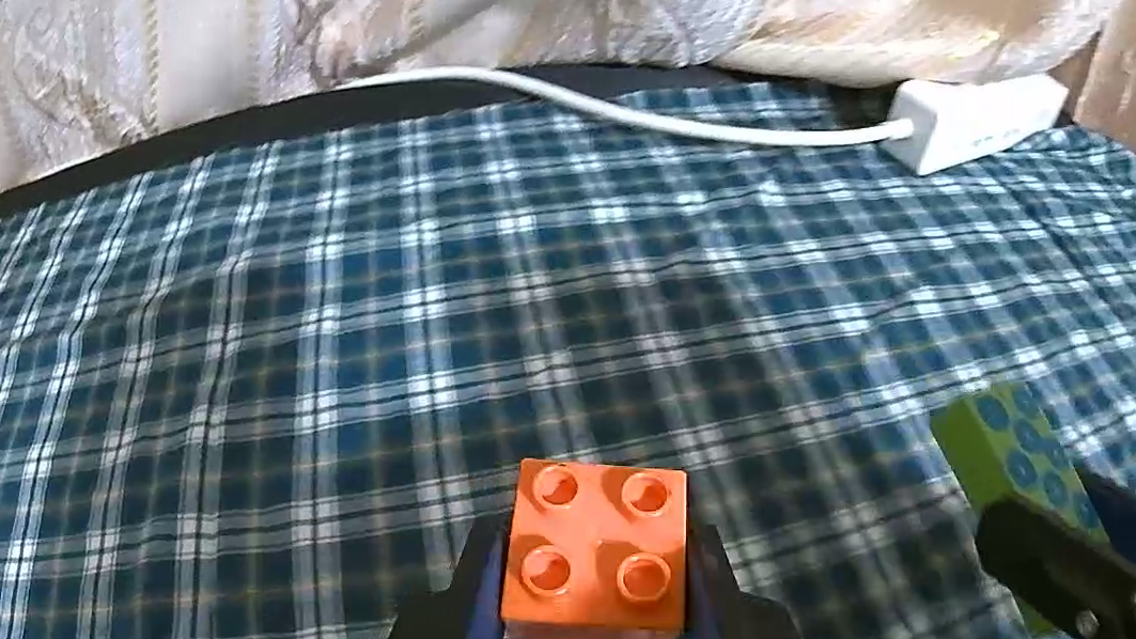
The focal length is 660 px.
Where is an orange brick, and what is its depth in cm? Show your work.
Location: (596, 535)
Edges: (507, 549), (684, 563)
Apparent size = √((684 − 507)² + (563 − 549)²) = 178 px
True size ≈ 3.1 cm
Distance from the camera = focal length × true size / apparent size = 660 × 3.1 / 178 = 11.5 cm
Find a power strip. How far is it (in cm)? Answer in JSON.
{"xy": [959, 121], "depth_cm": 29.0}
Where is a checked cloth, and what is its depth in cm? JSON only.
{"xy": [80, 458], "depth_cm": 17.4}
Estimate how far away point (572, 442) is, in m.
0.19
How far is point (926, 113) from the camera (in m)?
0.28
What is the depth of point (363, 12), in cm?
28.6
